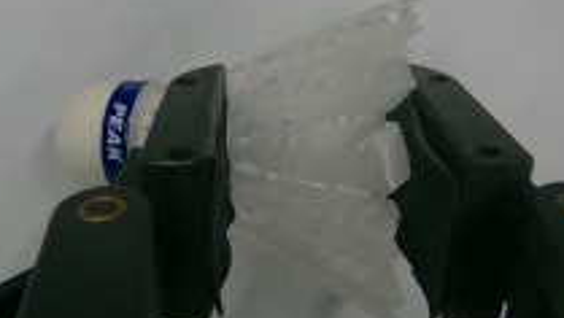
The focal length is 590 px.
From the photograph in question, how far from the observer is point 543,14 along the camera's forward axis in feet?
0.55

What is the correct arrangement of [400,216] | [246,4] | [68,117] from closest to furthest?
[400,216]
[68,117]
[246,4]

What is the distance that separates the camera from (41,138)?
0.15 m

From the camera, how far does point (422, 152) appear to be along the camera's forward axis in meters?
0.09

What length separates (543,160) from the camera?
157 millimetres

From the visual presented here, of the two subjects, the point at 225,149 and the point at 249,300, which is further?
the point at 249,300

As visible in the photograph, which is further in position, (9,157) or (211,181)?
(9,157)

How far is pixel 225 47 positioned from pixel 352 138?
2.86 inches

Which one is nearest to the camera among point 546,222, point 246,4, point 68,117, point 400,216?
point 546,222

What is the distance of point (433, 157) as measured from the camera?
87 mm

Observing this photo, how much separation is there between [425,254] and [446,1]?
102mm

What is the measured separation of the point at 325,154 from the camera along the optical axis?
9.7 cm

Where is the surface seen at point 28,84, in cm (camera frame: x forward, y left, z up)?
(14.9, 6.6, 1.9)

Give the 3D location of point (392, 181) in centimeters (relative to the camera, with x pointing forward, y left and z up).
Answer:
(9.2, -1.7, -0.4)

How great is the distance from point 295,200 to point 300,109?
0.052ft

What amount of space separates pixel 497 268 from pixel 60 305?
0.06 meters

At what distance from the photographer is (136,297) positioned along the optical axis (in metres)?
0.06

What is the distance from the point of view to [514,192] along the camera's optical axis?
8.0cm

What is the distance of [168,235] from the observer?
0.264 feet

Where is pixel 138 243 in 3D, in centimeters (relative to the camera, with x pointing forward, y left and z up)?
(7.0, 1.7, -1.0)

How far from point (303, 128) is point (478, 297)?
3.8 cm

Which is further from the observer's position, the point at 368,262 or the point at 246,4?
the point at 246,4
